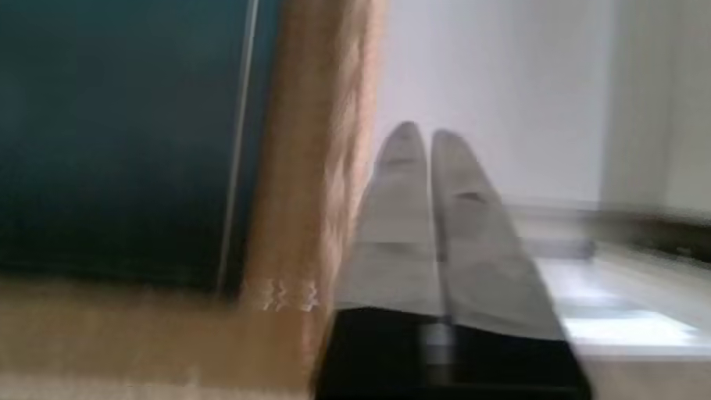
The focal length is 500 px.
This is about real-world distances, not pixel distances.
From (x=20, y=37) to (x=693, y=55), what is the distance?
381 millimetres

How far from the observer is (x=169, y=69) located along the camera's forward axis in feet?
0.823

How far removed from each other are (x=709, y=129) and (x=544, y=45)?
0.366ft

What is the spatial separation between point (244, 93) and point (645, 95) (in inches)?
10.27

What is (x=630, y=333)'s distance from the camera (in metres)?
0.348

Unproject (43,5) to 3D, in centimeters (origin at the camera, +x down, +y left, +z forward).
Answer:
(-9.3, 14.8, 23.8)

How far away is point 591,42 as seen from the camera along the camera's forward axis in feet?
1.052

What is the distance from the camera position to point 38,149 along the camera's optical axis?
252 millimetres

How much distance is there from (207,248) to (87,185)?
6.7cm

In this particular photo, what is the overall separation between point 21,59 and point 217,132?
0.318 ft

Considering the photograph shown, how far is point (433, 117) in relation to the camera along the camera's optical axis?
1.023 ft

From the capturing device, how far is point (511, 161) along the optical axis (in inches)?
12.64

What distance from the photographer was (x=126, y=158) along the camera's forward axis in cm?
25.8

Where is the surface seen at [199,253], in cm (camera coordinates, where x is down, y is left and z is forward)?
(2.7, 7.9, 26.2)

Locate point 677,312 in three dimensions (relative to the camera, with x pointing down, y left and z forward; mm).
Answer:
(59, -169, 258)

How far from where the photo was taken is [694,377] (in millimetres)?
439

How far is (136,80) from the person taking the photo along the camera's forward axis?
9.87 inches

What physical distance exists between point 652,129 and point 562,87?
2.70 inches
